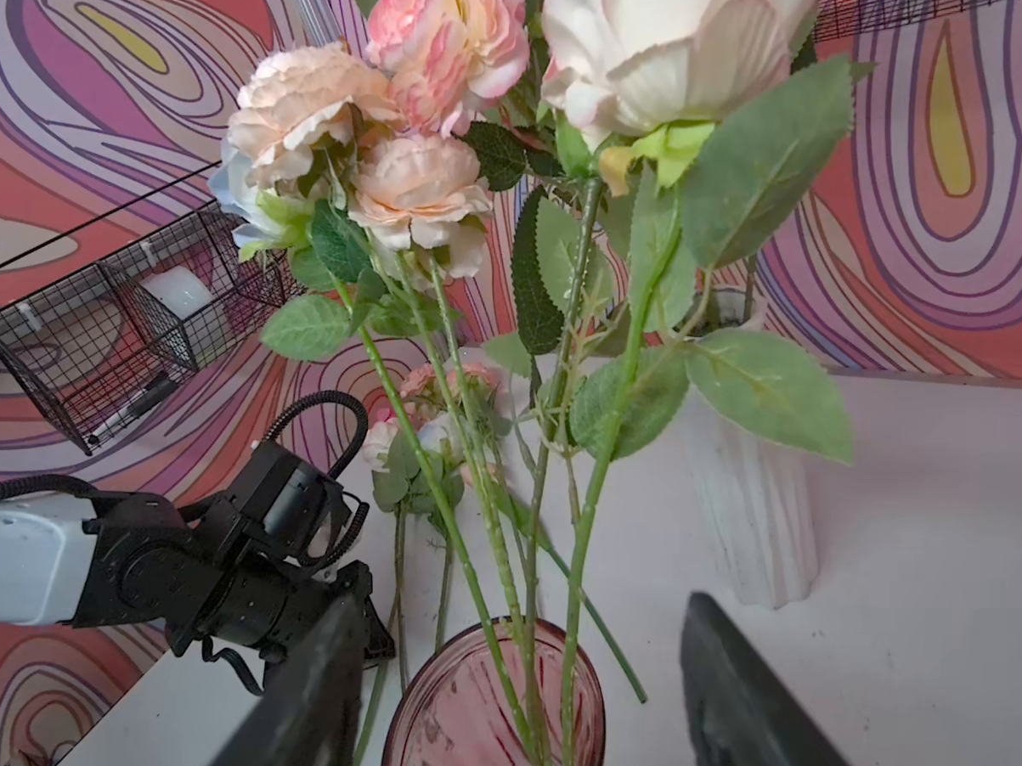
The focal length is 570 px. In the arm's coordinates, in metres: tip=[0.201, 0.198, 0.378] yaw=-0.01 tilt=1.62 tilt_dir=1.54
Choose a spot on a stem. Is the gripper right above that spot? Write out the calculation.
Stem: at (672, 244)
Spot straight below the gripper: below the image
Gap right in the image ~ 0.059 m
Gap up in the image ~ 0.109 m
Image right, in the arm's axes = (cos(yaw), sin(yaw)) = (cos(-0.01), sin(-0.01)) = (1.000, -0.010)
Image up, in the arm's axes = (-sin(yaw), cos(yaw)) = (0.010, 1.000)
Move = gap right * image right + gap up * image up = 0.059 * (1.000, -0.010) + 0.109 * (0.010, 1.000) = (0.060, 0.108) m
Goal = tip + move = (0.201, 0.198) + (0.060, 0.108) = (0.261, 0.306) m
Distance to move = sqrt(0.060**2 + 0.108**2) = 0.124 m
Lined up (within 0.02 m)? 0.124 >= 0.02, so no
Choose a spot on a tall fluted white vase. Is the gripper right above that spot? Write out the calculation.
Tall fluted white vase: at (751, 477)
Spot straight below the gripper: below the image
Gap right in the image ~ 0.102 m
Gap up in the image ~ 0.252 m
Image right, in the arm's axes = (cos(yaw), sin(yaw)) = (cos(-0.01), sin(-0.01)) = (1.000, -0.010)
Image up, in the arm's axes = (-sin(yaw), cos(yaw)) = (0.010, 1.000)
Move = gap right * image right + gap up * image up = 0.102 * (1.000, -0.010) + 0.252 * (0.010, 1.000) = (0.105, 0.251) m
Goal = tip + move = (0.201, 0.198) + (0.105, 0.251) = (0.306, 0.449) m
Distance to move = sqrt(0.105**2 + 0.251**2) = 0.272 m
Lined up (within 0.02 m)? 0.272 >= 0.02, so no
